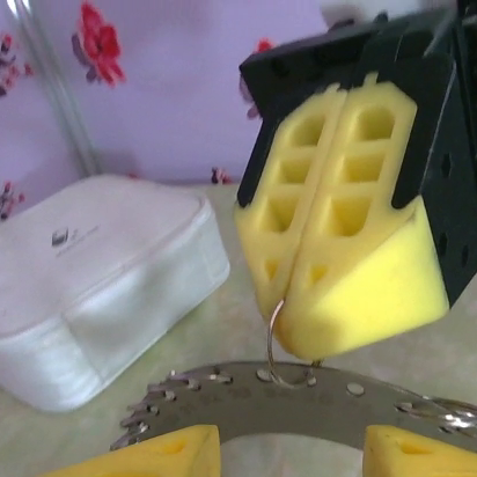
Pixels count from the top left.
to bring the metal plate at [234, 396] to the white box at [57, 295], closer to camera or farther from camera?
farther
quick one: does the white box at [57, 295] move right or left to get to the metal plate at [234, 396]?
right
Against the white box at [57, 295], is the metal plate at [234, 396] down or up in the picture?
down
